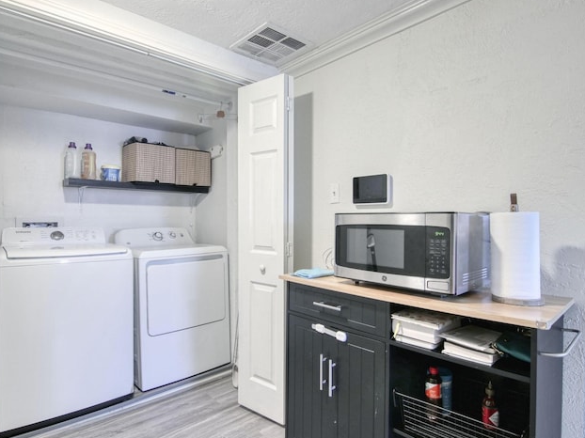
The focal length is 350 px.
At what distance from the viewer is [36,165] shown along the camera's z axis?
2.55m

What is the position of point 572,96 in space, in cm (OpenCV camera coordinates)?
(108, -47, 136)

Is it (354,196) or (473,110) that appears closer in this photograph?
(473,110)

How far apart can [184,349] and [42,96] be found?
198cm

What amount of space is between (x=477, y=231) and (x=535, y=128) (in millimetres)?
512

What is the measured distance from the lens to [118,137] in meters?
2.93

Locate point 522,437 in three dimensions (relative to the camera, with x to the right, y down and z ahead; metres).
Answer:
(0.78, 0.74, 1.19)

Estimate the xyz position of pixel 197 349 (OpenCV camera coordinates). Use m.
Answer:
(-0.72, 0.98, 2.64)

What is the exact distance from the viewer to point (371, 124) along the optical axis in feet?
6.60

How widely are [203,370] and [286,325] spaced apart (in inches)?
48.4

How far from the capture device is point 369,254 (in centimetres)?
154

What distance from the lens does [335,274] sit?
168 cm

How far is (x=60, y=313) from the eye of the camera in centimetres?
202

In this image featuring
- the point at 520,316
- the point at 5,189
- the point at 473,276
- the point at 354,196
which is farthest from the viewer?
the point at 5,189

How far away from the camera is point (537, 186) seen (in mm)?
1440

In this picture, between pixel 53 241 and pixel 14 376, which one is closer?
pixel 14 376

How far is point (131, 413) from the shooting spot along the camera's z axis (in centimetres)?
220

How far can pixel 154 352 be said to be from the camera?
2.42 m

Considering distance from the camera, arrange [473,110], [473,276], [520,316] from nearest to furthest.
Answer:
1. [520,316]
2. [473,276]
3. [473,110]

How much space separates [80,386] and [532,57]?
2.88 metres

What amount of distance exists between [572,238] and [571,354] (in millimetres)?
455

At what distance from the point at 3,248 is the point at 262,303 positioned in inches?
62.9

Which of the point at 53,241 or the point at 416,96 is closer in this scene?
the point at 416,96
